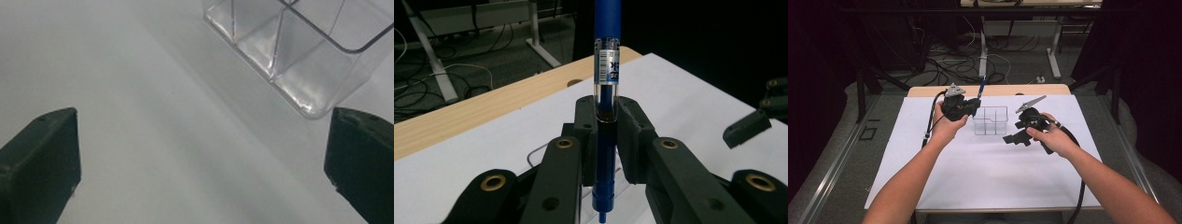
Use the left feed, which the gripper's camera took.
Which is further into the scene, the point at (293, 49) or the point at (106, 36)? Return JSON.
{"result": "point at (106, 36)"}

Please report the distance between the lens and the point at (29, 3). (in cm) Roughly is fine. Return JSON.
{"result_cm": 31}

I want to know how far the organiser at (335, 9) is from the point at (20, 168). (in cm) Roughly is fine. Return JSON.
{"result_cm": 20}

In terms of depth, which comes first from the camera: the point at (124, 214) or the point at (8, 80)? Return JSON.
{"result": "point at (124, 214)"}

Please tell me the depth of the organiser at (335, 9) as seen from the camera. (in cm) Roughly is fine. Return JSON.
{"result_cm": 21}

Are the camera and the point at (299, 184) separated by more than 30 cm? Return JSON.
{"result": false}

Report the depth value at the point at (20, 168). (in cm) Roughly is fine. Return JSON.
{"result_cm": 6}

